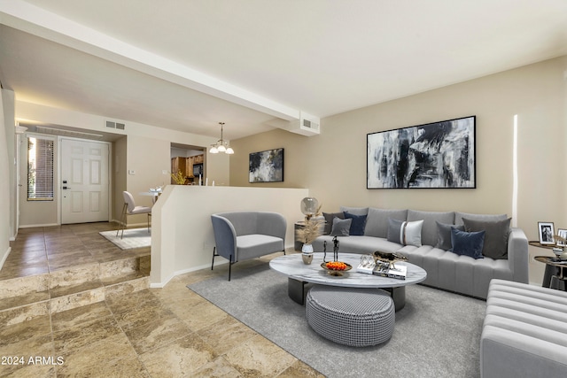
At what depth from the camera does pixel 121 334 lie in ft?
6.80

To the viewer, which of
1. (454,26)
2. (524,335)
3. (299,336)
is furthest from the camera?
(454,26)

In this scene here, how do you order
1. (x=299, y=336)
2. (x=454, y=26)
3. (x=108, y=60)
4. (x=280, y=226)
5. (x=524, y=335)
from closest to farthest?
(x=524, y=335)
(x=299, y=336)
(x=454, y=26)
(x=108, y=60)
(x=280, y=226)

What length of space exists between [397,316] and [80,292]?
10.7 ft

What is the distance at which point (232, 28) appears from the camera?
97.0 inches

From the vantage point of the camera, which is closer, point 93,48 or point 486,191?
point 93,48

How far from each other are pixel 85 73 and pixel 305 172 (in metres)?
4.13

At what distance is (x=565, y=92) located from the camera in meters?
2.91

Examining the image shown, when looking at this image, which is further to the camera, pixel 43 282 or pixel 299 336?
pixel 43 282

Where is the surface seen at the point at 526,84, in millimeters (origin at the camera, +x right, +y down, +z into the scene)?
(3091, -1329, 3146)

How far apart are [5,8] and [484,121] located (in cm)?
528

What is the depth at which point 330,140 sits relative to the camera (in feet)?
17.2

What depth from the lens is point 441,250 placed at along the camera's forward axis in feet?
10.7

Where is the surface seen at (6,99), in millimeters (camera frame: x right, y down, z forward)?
(-4360, -1409, 3898)

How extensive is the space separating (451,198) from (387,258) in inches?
78.6

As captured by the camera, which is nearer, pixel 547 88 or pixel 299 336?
pixel 299 336

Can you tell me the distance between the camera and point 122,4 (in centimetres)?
214

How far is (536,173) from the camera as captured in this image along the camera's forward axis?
3.07 m

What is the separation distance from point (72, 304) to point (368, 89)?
4.67 meters

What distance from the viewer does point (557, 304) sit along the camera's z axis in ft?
5.50

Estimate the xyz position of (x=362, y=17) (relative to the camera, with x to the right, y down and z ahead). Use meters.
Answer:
(0.73, -1.59, 2.29)

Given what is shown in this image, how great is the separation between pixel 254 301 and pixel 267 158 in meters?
4.30

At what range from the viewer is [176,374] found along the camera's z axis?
162 centimetres
